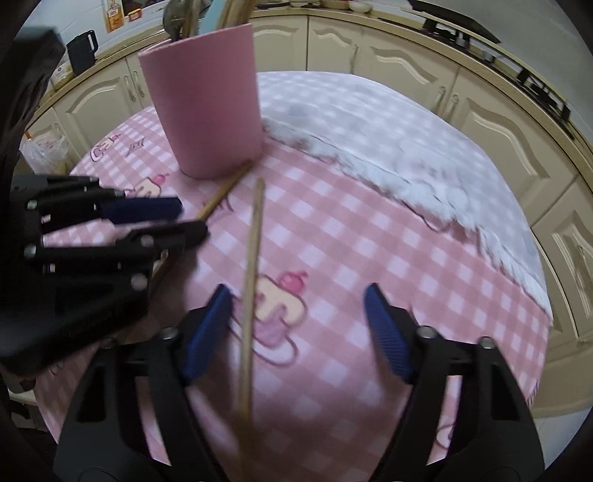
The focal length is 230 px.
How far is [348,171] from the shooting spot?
6.88 inches

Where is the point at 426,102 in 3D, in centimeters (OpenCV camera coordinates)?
(39.3, -39.0, 54.8)

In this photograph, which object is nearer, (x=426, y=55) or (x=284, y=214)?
(x=284, y=214)

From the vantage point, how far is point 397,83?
0.611m

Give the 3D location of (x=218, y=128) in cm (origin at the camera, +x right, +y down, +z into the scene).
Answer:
(-5.5, -6.8, 13.9)

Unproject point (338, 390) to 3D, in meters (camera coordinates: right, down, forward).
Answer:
(0.020, 0.083, 0.095)

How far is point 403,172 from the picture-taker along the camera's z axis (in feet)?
0.576

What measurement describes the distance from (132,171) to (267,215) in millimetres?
158

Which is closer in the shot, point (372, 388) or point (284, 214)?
point (372, 388)

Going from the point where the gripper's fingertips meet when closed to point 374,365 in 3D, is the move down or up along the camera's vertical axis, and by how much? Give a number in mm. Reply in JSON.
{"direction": "down", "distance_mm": 36}

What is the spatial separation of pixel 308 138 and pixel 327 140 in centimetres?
1.6

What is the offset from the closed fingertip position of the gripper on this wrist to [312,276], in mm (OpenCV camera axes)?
(7, -9, 1)

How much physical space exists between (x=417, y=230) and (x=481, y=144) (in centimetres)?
55.4

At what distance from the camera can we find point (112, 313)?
5.3 cm

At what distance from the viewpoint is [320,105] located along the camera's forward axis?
0.235m

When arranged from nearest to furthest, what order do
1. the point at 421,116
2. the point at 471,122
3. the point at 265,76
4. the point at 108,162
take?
the point at 108,162
the point at 421,116
the point at 265,76
the point at 471,122

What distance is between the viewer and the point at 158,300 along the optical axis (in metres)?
0.118

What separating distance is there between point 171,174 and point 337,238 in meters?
0.152

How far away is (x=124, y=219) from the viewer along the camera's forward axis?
11.4cm

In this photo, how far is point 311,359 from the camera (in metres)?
0.105

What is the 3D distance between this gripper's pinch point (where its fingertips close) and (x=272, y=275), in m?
0.019

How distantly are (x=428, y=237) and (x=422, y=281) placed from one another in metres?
0.035

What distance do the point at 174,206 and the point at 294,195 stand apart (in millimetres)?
87

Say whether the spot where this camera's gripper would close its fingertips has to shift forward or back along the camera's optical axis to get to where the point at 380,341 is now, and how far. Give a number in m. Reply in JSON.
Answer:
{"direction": "back", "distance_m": 0.037}

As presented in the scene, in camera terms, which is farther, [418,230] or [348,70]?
[348,70]

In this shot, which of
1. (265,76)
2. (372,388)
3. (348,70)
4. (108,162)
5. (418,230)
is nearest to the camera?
(372,388)

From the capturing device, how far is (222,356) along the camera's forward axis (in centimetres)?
10.4
